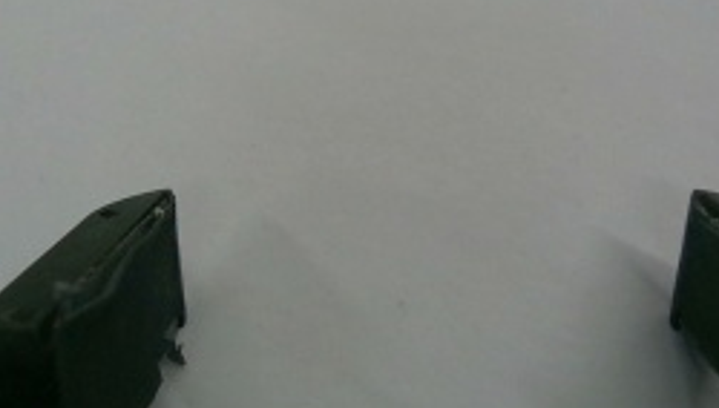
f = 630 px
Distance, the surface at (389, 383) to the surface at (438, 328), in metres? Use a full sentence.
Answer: The actual distance between the surface at (389, 383) and the surface at (438, 328) is close to 0.012 metres.
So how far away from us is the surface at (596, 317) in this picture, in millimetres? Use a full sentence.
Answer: The surface at (596, 317) has a depth from the camera of 101 millimetres.
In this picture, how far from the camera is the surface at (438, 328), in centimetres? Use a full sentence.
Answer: From the lens, the surface at (438, 328) is about 10.1 centimetres away.
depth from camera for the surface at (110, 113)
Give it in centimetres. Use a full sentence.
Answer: From the viewpoint of this photo, the surface at (110, 113) is 12.2 centimetres away.
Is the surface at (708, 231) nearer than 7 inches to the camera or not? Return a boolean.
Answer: true
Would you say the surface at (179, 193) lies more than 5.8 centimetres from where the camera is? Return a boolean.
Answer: true
